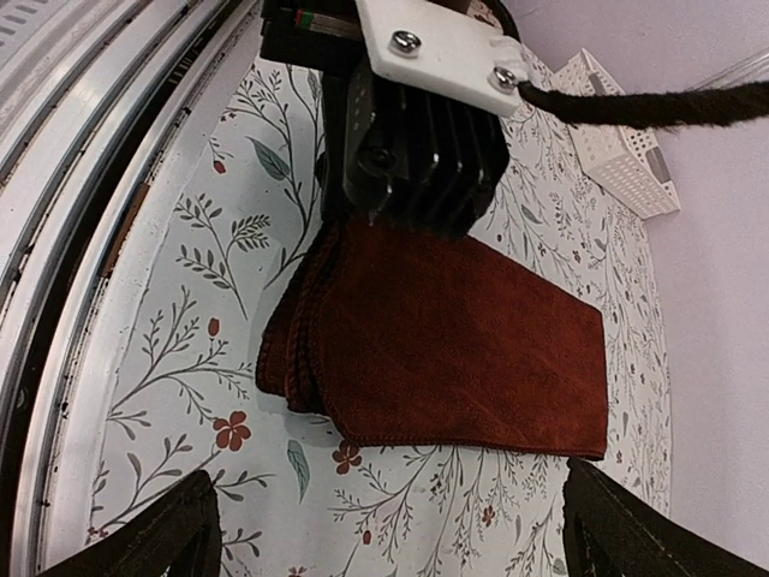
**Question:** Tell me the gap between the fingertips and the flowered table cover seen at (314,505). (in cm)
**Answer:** Measured at the fingertips, my distance to the flowered table cover seen at (314,505) is 11.3 cm.

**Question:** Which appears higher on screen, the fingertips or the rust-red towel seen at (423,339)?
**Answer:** The rust-red towel seen at (423,339) is higher in the photo.

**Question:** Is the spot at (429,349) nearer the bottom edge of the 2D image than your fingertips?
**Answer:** No.

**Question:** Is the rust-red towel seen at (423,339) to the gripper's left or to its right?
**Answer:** In this image, the rust-red towel seen at (423,339) sits on the gripper's right.

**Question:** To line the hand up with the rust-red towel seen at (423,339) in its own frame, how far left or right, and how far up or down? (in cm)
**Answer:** In the end effector's frame, pointing the fingers straight at the rust-red towel seen at (423,339) calls for a shift of 2.1 cm right and 4.1 cm down.

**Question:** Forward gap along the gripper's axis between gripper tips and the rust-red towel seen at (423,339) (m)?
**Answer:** Along the tool axis, the rust-red towel seen at (423,339) sits beyond the tool tip by 0.137 m.

